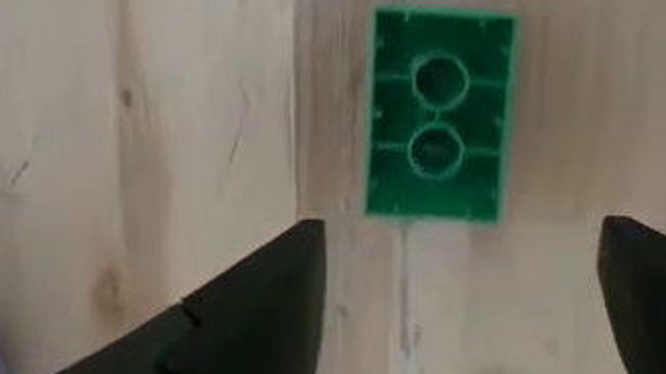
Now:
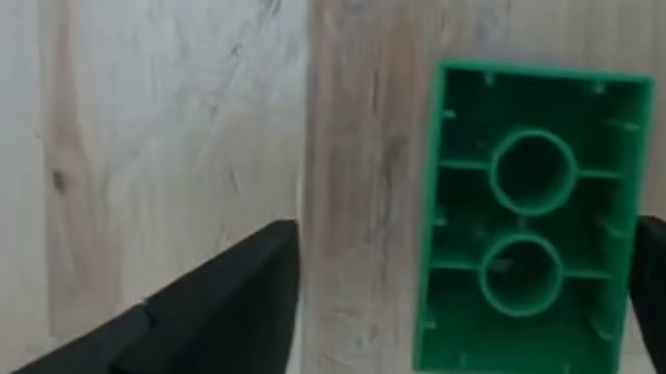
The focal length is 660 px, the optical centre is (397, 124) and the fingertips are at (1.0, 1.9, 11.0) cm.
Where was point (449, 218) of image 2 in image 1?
[384, 113]
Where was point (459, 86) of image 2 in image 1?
[386, 24]
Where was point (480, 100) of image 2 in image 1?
[402, 33]
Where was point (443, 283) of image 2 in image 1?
[383, 159]
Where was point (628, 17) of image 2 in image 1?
out of view
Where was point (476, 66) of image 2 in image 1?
[399, 6]
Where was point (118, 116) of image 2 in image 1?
[165, 51]
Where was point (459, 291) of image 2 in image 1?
[394, 164]
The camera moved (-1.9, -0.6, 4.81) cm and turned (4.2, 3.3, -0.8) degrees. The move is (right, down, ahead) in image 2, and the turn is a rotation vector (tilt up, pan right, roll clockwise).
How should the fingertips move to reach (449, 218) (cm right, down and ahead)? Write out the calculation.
Same point in image 1: (384, 113)
Lens distortion: small
With the camera's turn undone = (384, 113) rotated by (-4.2, -3.3, 0.8) degrees = (346, 161)
Parallax in x = 346 - 449 = -103 px
Pixels from centre = 346 - 397 = -51 px
Depth = (focal length * move right - pixels from centre * move ahead) / parallax = (660 * (-1.9) - (-51) * 4.81) / (-103) = (-1254 - (-245.31)) / (-103) = -1008.69 / (-103) = 9.8 cm
Right of the camera = (x - centre x) * depth / focal length = (449 - 397) * 9.8 / 660 = 0.8 cm
Down from the camera = (y - centre y) * depth / focal length = (218 - 124) * 9.8 / 660 = 1.4 cm
From the fingertips = (right, down, depth) - fingertips = (0.8, 1.4, 9.8) - (1.0, 1.9, 11.0) = (-0.2, -0.5, -1.2) cm
Is that point where the fingertips would close? yes
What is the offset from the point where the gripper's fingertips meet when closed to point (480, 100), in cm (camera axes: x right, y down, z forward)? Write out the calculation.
Same point in image 1: (402, 33)
Lens distortion: small
With the camera's turn undone = (402, 33) rotated by (-4.2, -3.3, 0.8) degrees = (365, 82)
Parallax in x = 365 - 480 = -115 px
Pixels from centre = 365 - 397 = -32 px
Depth = (focal length * move right - pixels from centre * move ahead) / parallax = (660 * (-1.9) - (-32) * 4.81) / (-115) = (-1254 - (-153.92)) / (-115) = -1100.08 / (-115) = 9.6 cm
Right of the camera = (x - centre x) * depth / focal length = (480 - 397) * 9.6 / 660 = 1.2 cm
Down from the camera = (y - centre y) * depth / focal length = (100 - 124) * 9.6 / 660 = -0.3 cm
From the fingertips = (right, down, depth) - fingertips = (1.2, -0.3, 9.6) - (1.0, 1.9, 11.0) = (0.2, -2.2, -1.4) cm
Is that point where the fingertips would close? no
